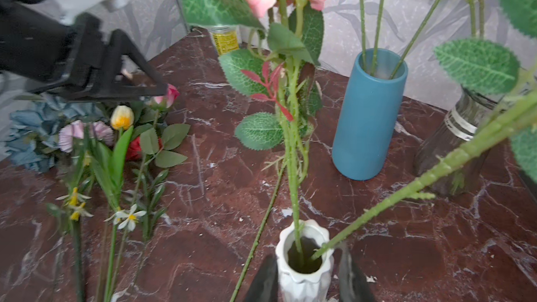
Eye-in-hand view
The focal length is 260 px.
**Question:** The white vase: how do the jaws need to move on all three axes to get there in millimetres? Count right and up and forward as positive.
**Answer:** (-4, -148, 84)

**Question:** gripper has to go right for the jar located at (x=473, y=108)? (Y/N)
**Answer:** Y

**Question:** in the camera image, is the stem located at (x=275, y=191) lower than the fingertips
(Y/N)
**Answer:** N

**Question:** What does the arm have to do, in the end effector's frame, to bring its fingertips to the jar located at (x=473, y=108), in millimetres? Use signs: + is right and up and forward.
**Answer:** (219, -52, 249)

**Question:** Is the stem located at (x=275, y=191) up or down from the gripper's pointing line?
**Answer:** down

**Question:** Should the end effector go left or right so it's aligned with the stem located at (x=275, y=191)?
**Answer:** left

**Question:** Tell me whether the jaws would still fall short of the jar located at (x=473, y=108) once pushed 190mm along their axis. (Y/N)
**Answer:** Y

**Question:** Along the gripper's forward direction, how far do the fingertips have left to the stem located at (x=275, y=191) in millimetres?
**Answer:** 294

